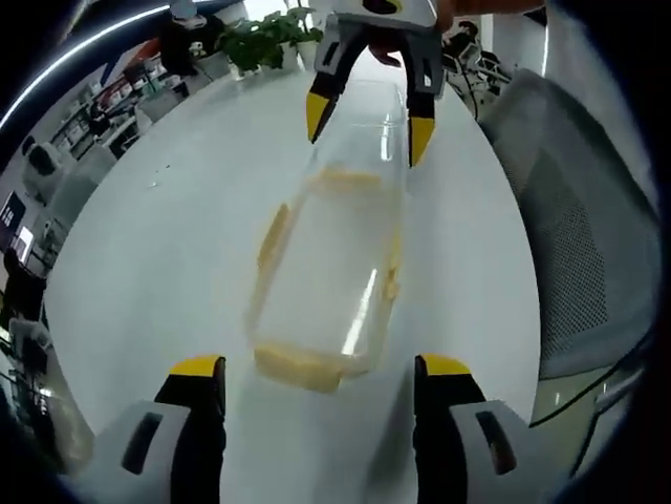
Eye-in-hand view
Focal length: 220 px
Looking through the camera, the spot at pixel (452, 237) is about 18.5 centimetres away.
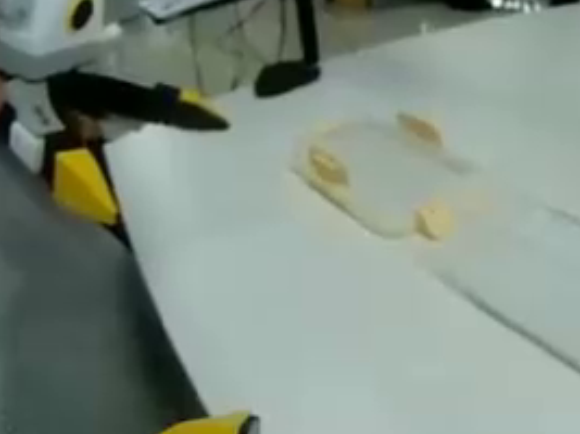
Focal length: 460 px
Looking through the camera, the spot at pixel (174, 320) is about 29.7 centimetres away.
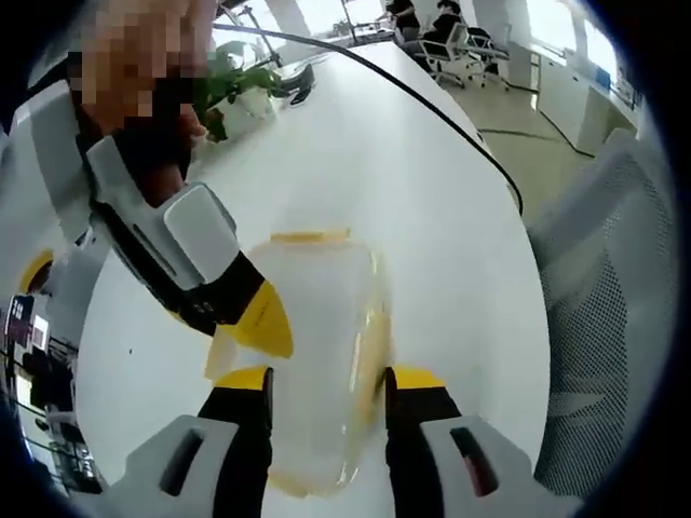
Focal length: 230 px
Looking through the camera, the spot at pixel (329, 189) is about 30.0 centimetres away.
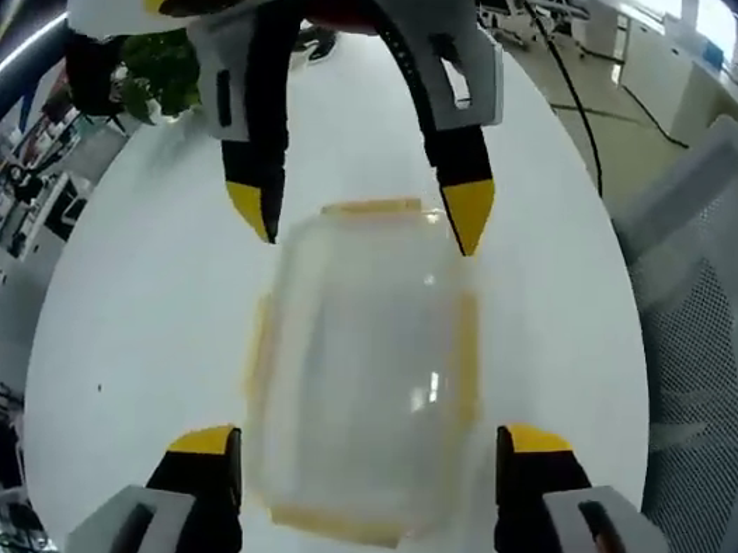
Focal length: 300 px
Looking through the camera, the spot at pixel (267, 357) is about 22.9 centimetres away.
